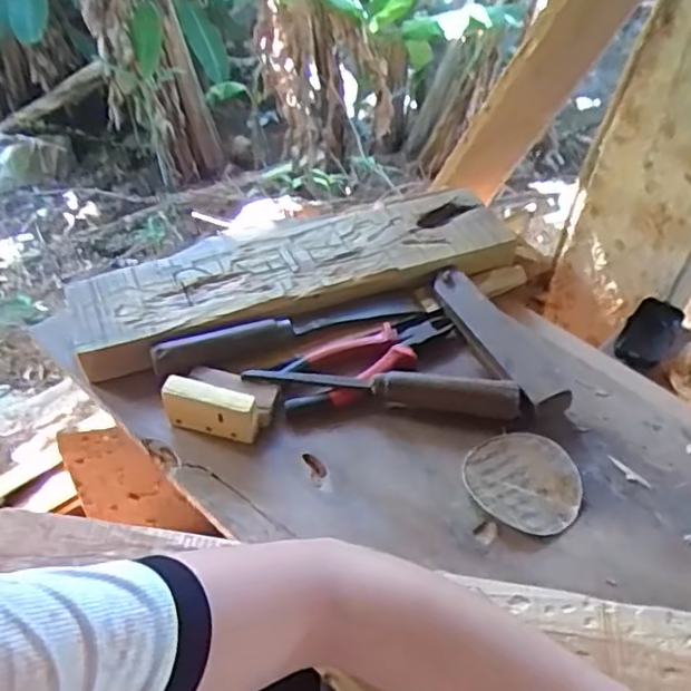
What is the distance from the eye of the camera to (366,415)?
0.61 m

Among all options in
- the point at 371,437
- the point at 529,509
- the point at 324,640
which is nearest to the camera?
the point at 324,640

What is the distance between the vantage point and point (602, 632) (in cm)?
47.0

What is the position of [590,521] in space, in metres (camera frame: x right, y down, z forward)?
(0.192, 0.137, 0.537)

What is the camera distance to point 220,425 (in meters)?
0.58

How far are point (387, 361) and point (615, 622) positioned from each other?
0.924 feet

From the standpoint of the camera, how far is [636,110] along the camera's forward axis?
2.482 feet

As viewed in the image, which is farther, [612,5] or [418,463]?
[612,5]

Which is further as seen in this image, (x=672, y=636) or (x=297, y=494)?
(x=297, y=494)

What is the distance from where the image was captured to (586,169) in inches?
33.49

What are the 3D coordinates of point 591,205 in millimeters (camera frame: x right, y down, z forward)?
(307, -175, 858)

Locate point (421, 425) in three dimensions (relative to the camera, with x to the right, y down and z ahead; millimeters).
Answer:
(68, 71, 609)

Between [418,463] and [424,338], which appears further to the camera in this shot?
[424,338]

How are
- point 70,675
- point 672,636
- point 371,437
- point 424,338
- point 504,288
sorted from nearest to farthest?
point 70,675, point 672,636, point 371,437, point 424,338, point 504,288

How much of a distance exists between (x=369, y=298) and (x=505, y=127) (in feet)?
1.54

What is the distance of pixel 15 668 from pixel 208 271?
1.541 feet

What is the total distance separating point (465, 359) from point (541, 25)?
464 mm

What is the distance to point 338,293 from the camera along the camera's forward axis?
694 millimetres

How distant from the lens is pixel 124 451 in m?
1.06

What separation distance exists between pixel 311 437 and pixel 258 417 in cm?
5.0

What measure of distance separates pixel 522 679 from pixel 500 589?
11.4 centimetres

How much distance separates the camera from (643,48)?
719 mm

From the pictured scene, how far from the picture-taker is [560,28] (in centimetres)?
86.0
